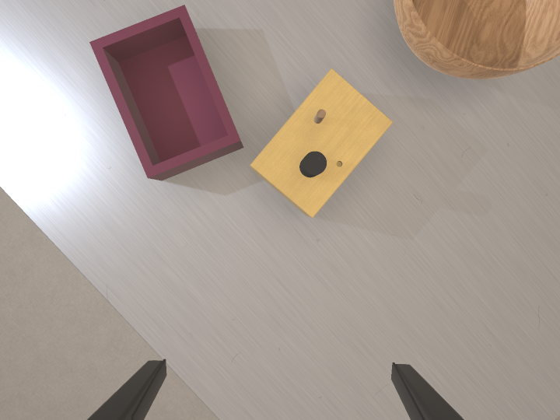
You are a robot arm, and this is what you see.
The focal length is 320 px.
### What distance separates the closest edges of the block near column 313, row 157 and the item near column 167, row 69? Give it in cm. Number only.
1.9

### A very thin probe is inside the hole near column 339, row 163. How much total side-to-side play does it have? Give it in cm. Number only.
0.5

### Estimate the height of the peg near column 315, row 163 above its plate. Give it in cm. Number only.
2.5

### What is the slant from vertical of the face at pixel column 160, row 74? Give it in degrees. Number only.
90

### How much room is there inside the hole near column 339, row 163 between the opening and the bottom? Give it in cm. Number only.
0.4

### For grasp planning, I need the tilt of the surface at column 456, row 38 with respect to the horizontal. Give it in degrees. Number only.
0

